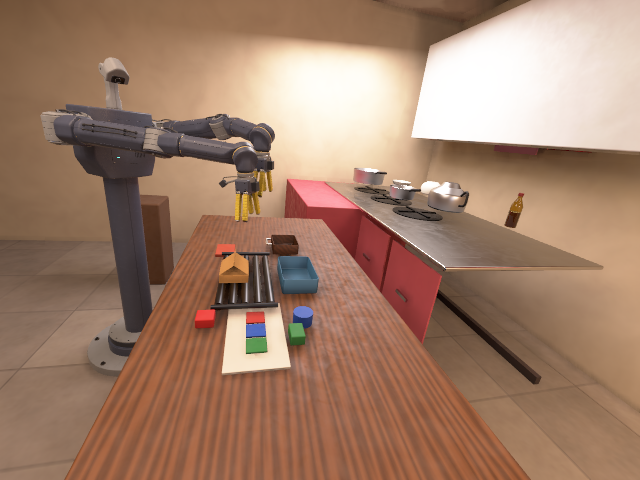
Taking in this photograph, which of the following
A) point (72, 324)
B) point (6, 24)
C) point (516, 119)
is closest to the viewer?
point (72, 324)

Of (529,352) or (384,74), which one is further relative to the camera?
(384,74)

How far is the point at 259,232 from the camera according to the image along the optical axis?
5.208 feet

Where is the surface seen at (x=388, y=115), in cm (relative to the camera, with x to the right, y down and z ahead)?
(81.7, -148.4, 339.9)

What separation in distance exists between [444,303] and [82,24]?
13.480ft

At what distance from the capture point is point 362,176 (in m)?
2.952

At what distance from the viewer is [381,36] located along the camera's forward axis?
3.079 metres

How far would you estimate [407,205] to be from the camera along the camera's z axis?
2500mm

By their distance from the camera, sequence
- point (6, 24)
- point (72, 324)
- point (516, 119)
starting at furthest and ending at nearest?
point (6, 24)
point (516, 119)
point (72, 324)

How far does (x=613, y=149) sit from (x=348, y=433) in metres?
1.947

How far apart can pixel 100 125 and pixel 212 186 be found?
2.187 metres

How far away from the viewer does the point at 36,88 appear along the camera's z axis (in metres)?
2.589

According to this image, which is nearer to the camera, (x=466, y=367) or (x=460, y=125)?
(x=466, y=367)

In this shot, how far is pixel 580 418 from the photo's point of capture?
5.385ft

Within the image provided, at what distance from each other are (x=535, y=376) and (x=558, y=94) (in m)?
1.782

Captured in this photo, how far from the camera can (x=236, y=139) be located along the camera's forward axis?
122.69 inches

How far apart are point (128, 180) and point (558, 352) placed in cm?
310.0

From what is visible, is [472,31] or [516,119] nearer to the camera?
[516,119]

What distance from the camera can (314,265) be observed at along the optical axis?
126.3cm

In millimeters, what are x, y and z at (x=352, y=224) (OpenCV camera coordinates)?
(269, -128, 2361)

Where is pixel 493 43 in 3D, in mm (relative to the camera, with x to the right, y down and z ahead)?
(1363, -1544, 2240)

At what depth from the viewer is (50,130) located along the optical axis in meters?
1.115

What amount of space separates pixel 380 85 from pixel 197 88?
77.82 inches
